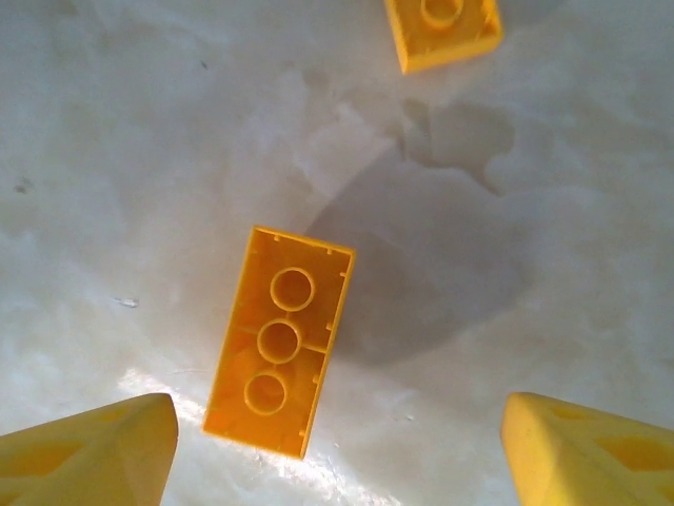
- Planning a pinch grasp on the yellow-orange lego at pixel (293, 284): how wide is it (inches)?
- 1.2 inches
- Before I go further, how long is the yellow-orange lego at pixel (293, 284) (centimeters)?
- 6.3 centimeters
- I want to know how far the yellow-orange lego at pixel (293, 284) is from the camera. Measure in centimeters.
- 12.5 centimeters
